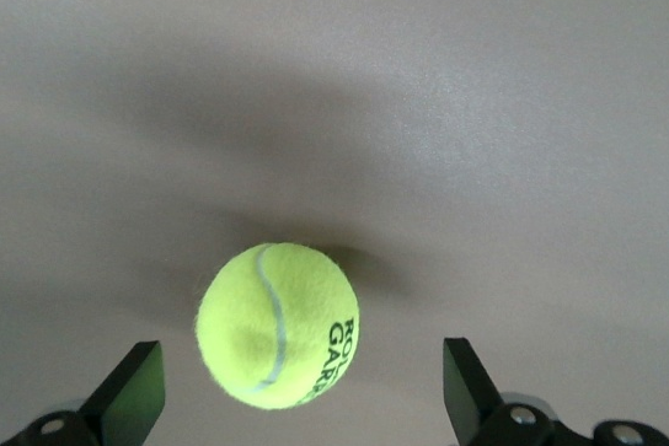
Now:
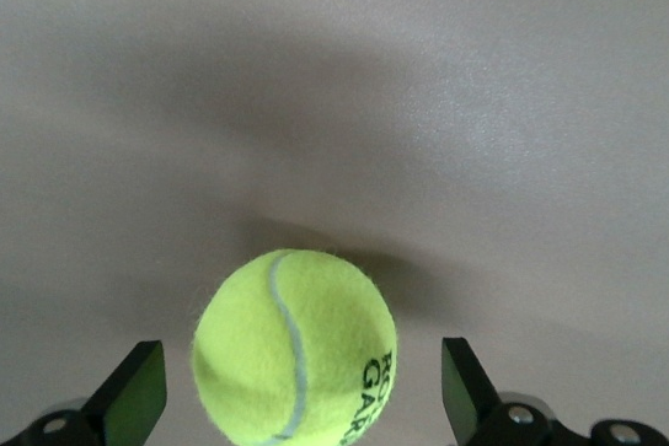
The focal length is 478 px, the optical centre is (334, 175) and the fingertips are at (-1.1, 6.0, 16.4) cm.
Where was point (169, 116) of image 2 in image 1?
[166, 131]
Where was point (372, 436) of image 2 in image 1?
[345, 393]
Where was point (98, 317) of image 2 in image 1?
[98, 305]
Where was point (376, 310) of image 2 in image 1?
[341, 286]
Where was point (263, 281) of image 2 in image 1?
[252, 265]
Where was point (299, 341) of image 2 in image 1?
[280, 308]
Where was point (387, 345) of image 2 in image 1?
[350, 313]
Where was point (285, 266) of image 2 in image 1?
[269, 253]
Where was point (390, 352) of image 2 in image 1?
[352, 318]
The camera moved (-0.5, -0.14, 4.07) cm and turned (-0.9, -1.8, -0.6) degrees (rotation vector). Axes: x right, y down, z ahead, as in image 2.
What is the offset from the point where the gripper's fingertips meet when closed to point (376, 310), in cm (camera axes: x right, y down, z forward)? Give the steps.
In image 1: (341, 286)
Lens distortion: small
With the camera's turn undone = (341, 286) rotated by (0.9, 1.8, 0.6) degrees = (355, 278)
Shift in y = 278 - 310 = -32 px
Pixels from centre = 278 - 175 = 103 px
Depth = (focal length × move down - pixels from centre × move ahead) / shift = (478 × (-0.14) - 103 × 4.07) / (-32) = (-66.92 - 419.21) / (-32) = -486.13 / (-32) = 15.2 cm
Right of the camera = (x - centre x) × depth / focal length = (376 - 334) × 15.2 / 478 = 1.3 cm
Down from the camera = (y - centre y) × depth / focal length = (310 - 175) × 15.2 / 478 = 4.3 cm
From the fingertips = (right, down, depth) - fingertips = (1.3, 4.3, 15.2) - (-1.1, 6.0, 16.4) = (2.4, -1.7, -1.2) cm
Between the fingers? maybe
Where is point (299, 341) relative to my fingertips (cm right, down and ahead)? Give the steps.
In image 1: (280, 308)
Lens distortion: small
With the camera's turn undone = (280, 308) rotated by (0.9, 1.8, 0.6) degrees = (294, 299)
Shift in y = 299 - 341 = -42 px
Pixels from centre = 299 - 175 = 124 px
Depth = (focal length × move down - pixels from centre × move ahead) / shift = (478 × (-0.14) - 124 × 4.07) / (-42) = (-66.92 - 504.68) / (-42) = -571.6 / (-42) = 13.6 cm
Right of the camera = (x - centre x) × depth / focal length = (299 - 334) × 13.6 / 478 = -1.0 cm
Down from the camera = (y - centre y) × depth / focal length = (341 - 175) × 13.6 / 478 = 4.7 cm
From the fingertips = (right, down, depth) - fingertips = (-1.0, 4.7, 13.6) - (-1.1, 6.0, 16.4) = (0.1, -1.3, -2.8) cm
Between the fingers? maybe
